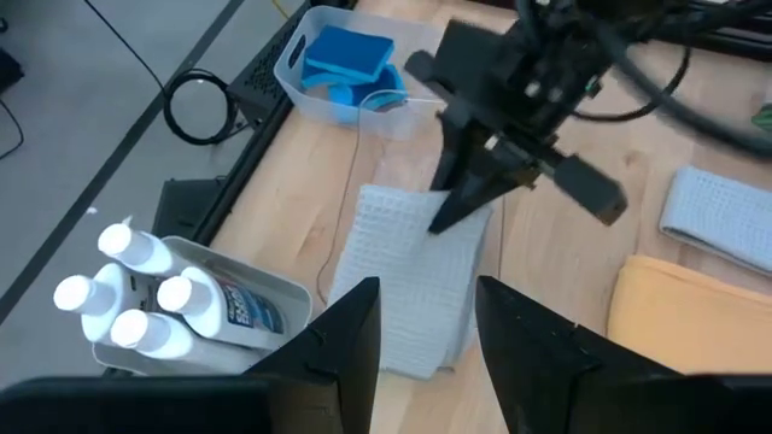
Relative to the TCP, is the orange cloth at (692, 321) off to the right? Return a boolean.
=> true
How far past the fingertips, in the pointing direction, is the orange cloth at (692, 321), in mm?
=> 241 mm
